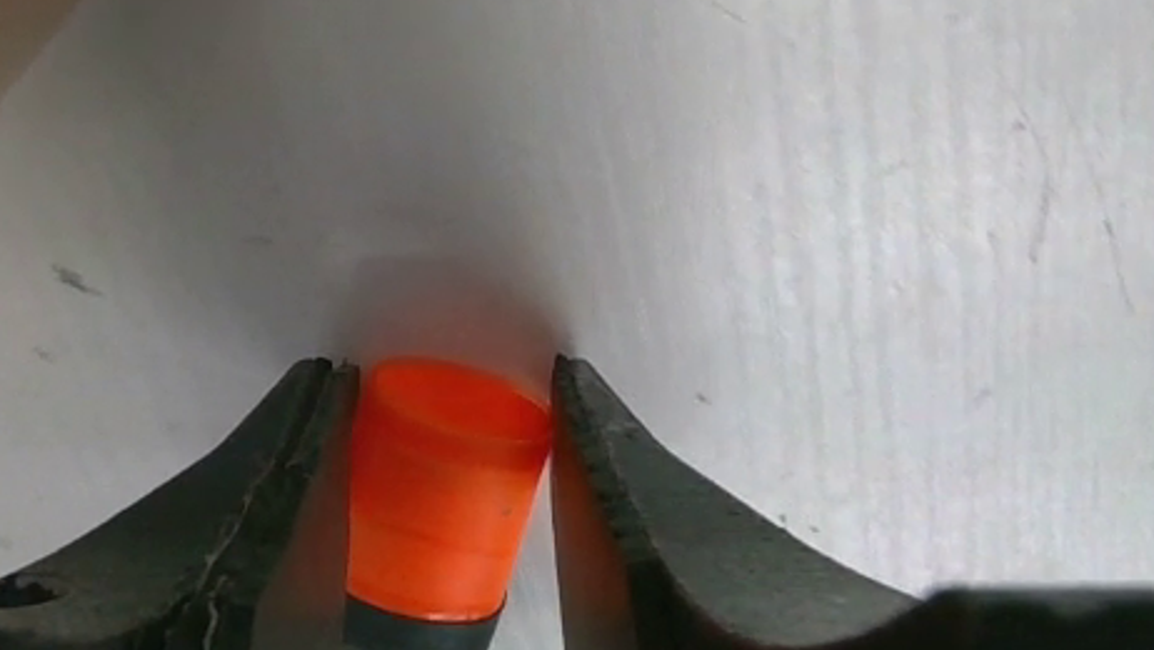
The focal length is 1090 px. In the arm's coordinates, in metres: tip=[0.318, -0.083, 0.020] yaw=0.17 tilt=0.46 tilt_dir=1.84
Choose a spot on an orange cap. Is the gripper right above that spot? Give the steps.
Orange cap: pixel (448, 433)
Where the gripper would land: (457, 383)
Offset right in the picture ≈ -0.001 m
Offset up in the picture ≈ 0.001 m
Picture right, in the arm's axes = (cos(yaw), sin(yaw)) = (cos(0.17), sin(0.17)) = (0.986, 0.169)
Picture up, in the arm's axes = (-sin(yaw), cos(yaw)) = (-0.169, 0.986)
Move = offset right × picture right + offset up × picture up = -0.001 × (0.986, 0.169) + 0.001 × (-0.169, 0.986) = (-0.001, 0.001) m
New position = tip + move = (0.318, -0.083) + (-0.001, 0.001) = (0.317, -0.082) m
Distance to move = √((-0.001)² + 0.001²) = 0.001 m
Lined up (within 0.02 m)? 0.001 < 0.02, so yes
